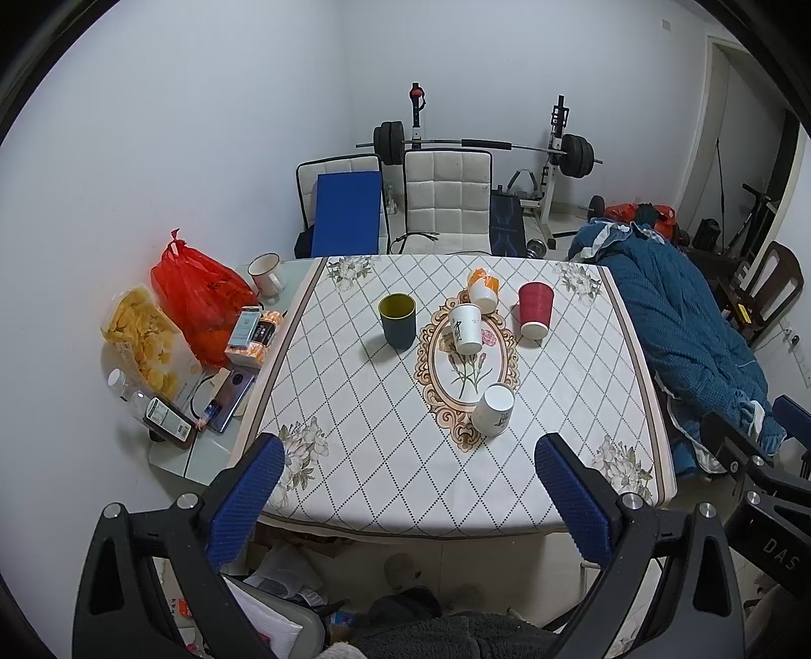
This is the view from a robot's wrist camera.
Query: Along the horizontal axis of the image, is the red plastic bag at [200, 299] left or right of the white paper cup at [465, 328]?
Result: left
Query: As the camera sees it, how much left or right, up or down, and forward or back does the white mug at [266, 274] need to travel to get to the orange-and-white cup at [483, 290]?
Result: 54.0 cm right, then 6.3 cm down, then 6.9 cm back
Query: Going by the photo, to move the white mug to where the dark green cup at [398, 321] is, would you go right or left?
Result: right
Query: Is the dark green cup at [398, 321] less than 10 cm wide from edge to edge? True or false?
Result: true
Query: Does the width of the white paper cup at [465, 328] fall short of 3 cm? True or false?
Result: false
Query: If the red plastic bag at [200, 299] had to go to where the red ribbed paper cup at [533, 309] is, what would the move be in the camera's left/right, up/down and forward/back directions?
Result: 76.0 cm right, then 2.9 cm down, then 3.1 cm forward
